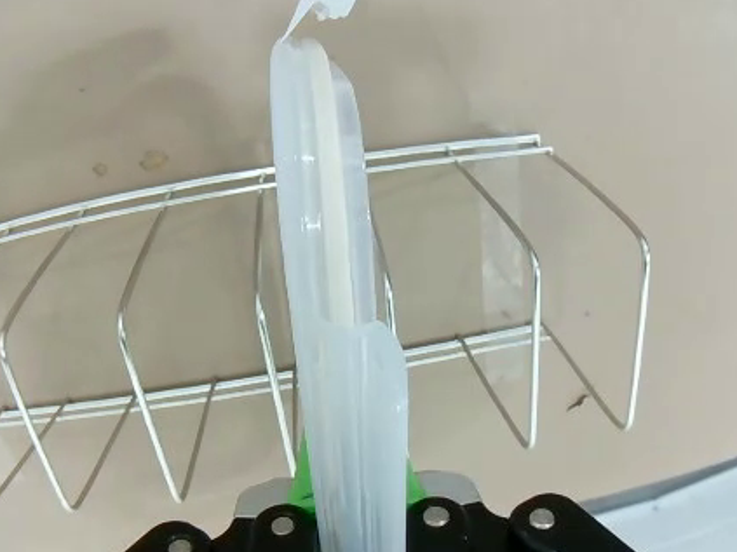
Of point x=72, y=74 and point x=492, y=382, the one farther from the camera is point x=492, y=382.
In this photo, of point x=614, y=126 and point x=6, y=47, the more distant one is point x=614, y=126.
The camera is separated from point x=6, y=307 by 252 mm.
The direct distance between point x=614, y=126 and point x=6, y=47 works out to 251 mm.
Along the camera's viewing axis, point x=429, y=305 is 273 mm out.
Looking through the camera, point x=459, y=321 is about 278 mm away.
Straight-line distance, point x=492, y=382 to point x=429, y=305: 53 mm.
